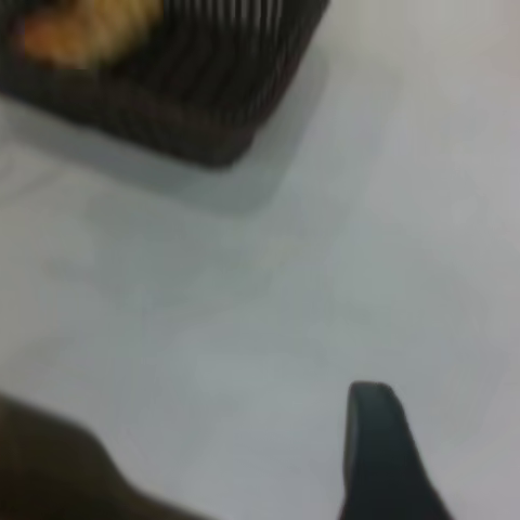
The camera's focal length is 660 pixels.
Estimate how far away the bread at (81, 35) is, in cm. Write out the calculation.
Real size ~ 10.7 cm
Opposite edges: (15, 35), (146, 35)
Apparent size = 146 - 15 = 131 px
Distance = focal length * real size / apparent size = 660 * 10.7 / 131 = 53.9 cm
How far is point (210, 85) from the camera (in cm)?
56.1
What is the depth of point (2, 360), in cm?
45.6
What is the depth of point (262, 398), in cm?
44.0
